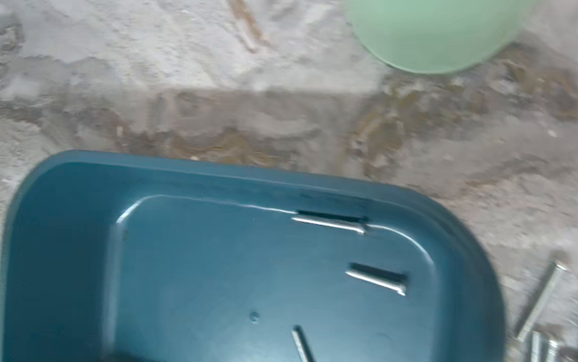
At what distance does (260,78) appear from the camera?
0.223m

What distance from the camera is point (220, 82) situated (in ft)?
0.762

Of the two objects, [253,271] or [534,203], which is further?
[253,271]

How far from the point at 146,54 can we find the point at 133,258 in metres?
0.130

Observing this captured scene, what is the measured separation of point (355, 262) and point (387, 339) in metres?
0.044

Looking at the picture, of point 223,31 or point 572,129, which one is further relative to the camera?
point 223,31

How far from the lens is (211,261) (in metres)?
0.222

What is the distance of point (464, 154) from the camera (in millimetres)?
181

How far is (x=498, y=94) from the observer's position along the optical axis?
17.8cm

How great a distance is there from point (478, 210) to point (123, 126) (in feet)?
0.771

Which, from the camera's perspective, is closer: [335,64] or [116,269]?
[335,64]

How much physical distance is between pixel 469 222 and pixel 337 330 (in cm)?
9.4

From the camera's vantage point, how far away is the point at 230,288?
0.217 meters

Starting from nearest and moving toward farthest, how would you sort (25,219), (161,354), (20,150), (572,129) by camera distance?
(572,129) → (25,219) → (161,354) → (20,150)

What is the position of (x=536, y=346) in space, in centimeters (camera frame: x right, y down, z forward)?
(12.8, 8.0, 16.2)

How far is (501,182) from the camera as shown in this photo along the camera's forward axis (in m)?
0.174

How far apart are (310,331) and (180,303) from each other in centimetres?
8.9

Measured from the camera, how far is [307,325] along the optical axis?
199mm

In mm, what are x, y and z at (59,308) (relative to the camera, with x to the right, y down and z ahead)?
(-137, 72, 212)

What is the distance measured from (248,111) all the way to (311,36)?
0.056 metres

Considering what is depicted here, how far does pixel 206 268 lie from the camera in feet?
0.731

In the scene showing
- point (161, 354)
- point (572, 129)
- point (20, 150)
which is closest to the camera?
point (572, 129)

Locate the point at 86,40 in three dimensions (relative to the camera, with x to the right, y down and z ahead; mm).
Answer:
(-143, -91, 270)
